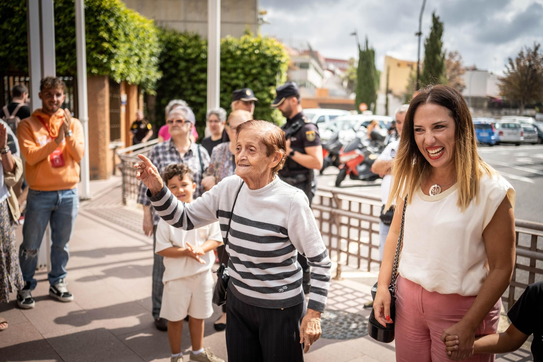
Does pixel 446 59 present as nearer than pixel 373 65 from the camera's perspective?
Yes

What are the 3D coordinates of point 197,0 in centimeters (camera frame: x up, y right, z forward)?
(814, -335, 2059)

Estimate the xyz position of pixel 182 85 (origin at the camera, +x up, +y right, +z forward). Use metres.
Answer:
(3.90, -3.64, 18.75)

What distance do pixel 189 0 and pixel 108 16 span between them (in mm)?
8718

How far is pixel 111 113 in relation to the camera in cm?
1469

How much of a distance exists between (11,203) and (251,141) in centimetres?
294

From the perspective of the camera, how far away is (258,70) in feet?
60.0

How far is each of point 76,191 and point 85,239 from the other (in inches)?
104

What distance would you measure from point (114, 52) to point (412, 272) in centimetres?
1286

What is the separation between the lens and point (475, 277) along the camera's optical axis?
1934mm

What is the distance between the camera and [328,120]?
2305 cm

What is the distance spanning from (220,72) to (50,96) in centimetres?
1486

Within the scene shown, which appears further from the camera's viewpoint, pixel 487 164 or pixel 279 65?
pixel 279 65

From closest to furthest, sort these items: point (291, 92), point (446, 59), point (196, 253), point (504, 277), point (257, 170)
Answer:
point (504, 277)
point (257, 170)
point (196, 253)
point (291, 92)
point (446, 59)

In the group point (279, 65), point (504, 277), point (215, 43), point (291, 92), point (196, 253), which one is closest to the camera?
point (504, 277)

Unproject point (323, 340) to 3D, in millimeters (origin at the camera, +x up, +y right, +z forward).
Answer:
(-1350, 440, 3861)

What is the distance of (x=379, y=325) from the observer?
7.12ft

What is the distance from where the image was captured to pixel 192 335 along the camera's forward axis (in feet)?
10.9

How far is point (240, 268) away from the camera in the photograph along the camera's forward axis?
230cm

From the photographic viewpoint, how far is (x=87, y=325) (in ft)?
13.2

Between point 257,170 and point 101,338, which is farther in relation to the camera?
point 101,338

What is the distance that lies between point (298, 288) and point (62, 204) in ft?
9.86

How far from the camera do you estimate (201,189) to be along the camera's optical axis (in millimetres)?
4379
